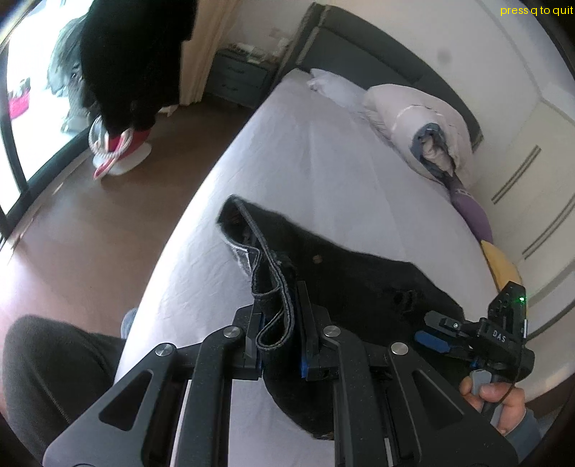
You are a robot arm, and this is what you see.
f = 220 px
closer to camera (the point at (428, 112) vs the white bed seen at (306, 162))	white bed seen at (306, 162)
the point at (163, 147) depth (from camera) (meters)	1.13
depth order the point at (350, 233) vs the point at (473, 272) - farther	point at (473, 272)
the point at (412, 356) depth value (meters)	0.06
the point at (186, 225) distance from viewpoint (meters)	0.25
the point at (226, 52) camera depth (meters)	1.22
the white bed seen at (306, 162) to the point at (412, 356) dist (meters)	0.46
